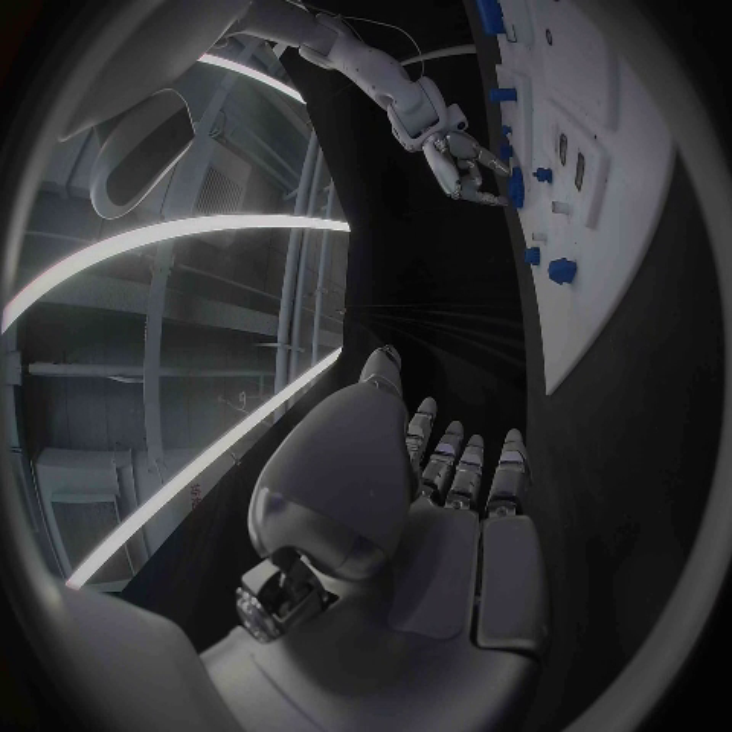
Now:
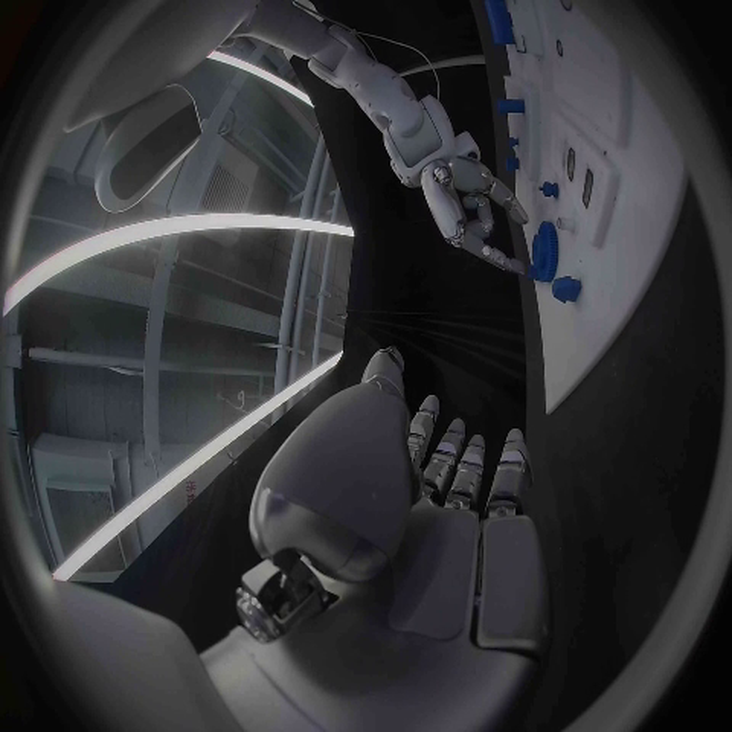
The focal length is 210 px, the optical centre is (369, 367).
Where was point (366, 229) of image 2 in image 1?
[362, 223]
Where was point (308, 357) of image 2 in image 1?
[308, 354]
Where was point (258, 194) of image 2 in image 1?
[252, 194]
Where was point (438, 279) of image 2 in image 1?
[435, 270]
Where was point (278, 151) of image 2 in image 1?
[270, 150]
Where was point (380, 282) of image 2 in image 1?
[377, 276]
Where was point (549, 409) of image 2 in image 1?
[549, 390]
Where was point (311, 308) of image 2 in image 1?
[309, 305]
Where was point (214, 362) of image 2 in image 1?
[214, 364]
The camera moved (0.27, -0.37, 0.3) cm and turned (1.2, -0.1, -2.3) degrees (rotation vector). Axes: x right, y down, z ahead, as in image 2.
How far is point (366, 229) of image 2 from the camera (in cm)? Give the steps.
Same point in image 1: (362, 223)
Lens distortion: too large to triangulate
Depth ≈ 162.5 cm
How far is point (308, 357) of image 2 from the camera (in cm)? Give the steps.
Same point in image 1: (308, 354)
Lens distortion: small
With the camera's turn undone = (308, 354) rotated by (-1.2, 0.1, 2.3) degrees = (309, 356)
Disparity in x = 309 − 308 = 1 px, too small to triangulate
Depth ≈ 257.0 cm
